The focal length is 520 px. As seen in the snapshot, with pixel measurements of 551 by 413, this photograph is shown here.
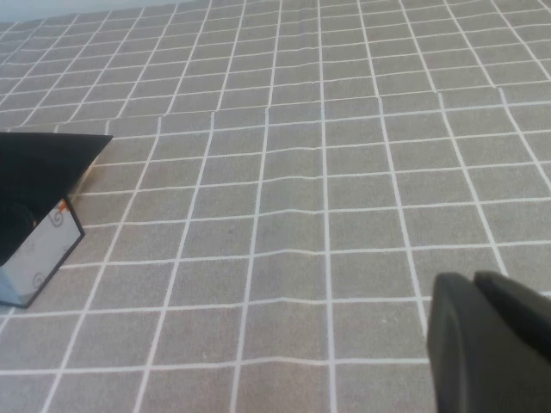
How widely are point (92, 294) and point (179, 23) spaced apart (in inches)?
18.17

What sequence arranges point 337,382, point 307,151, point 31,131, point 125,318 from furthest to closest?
1. point 31,131
2. point 307,151
3. point 125,318
4. point 337,382

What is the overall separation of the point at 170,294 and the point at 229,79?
28.8cm

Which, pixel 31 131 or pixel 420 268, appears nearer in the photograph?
pixel 420 268

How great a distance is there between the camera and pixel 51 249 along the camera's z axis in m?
0.334

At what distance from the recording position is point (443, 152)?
393 mm

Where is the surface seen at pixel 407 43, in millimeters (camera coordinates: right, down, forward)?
(147, -178, 548)

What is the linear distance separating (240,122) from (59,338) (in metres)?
0.244

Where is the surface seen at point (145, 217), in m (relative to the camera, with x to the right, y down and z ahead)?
(-0.088, 0.004, 0.375)

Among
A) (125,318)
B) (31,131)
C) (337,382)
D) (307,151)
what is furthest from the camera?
(31,131)

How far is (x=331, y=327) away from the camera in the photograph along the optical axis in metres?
0.283

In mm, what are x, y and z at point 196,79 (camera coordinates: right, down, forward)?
(-75, -139, 542)

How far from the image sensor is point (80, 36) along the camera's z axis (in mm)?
681

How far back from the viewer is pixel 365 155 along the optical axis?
402 millimetres

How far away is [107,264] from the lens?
340 mm

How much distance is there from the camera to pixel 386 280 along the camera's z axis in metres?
0.304

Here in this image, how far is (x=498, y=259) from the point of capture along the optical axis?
307 mm

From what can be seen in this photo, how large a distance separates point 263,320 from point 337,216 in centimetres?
9.7

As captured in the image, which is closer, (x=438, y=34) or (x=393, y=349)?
(x=393, y=349)

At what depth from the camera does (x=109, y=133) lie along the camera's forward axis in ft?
1.556

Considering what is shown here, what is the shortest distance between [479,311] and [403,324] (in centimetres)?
20.2

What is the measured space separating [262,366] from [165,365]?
0.052m
